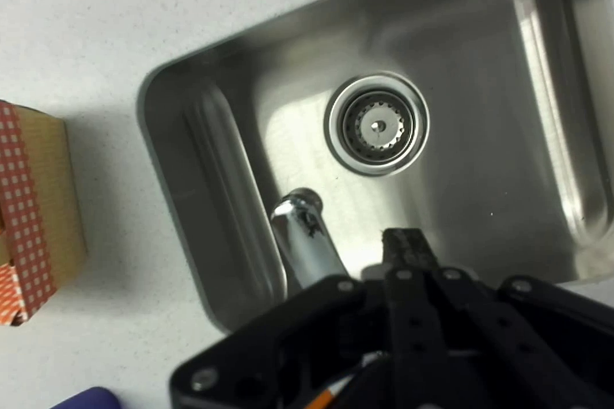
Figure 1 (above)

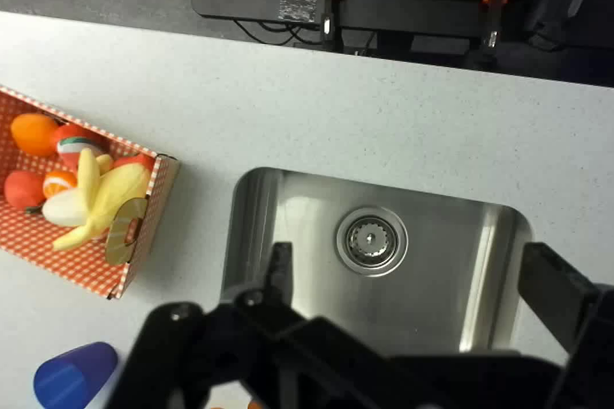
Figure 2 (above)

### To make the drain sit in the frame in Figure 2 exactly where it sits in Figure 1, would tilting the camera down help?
Yes

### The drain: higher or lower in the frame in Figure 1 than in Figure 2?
Higher

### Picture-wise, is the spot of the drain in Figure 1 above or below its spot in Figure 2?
Above

